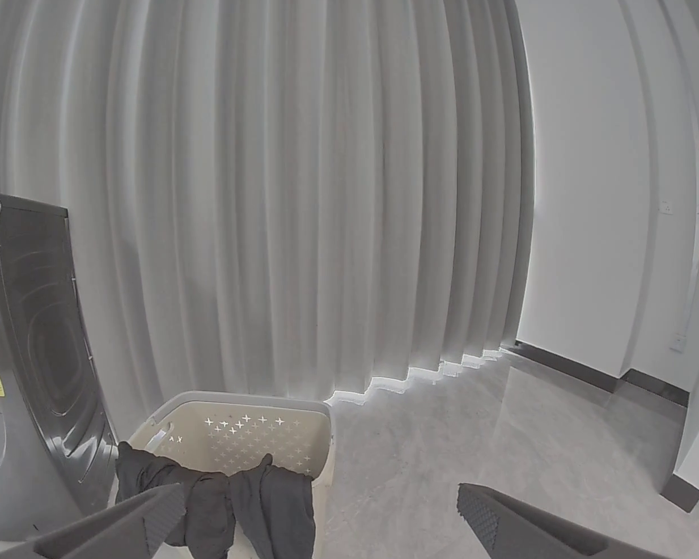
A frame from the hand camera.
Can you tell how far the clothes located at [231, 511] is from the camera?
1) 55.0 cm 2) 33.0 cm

2) 33.0 cm

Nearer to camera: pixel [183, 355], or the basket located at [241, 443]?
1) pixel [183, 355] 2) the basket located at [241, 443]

2) the basket located at [241, 443]

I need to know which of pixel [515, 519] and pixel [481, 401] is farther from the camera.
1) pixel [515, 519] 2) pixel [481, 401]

2) pixel [481, 401]

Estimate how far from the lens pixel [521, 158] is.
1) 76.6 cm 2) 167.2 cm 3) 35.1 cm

2) 167.2 cm

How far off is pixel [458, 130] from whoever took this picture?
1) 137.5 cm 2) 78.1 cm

1) 137.5 cm

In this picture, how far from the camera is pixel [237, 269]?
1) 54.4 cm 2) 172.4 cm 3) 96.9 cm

3) 96.9 cm

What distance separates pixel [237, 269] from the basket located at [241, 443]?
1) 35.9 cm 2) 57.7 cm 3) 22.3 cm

2) 57.7 cm

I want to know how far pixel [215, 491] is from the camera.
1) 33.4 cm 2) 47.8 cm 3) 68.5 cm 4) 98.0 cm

1) 33.4 cm

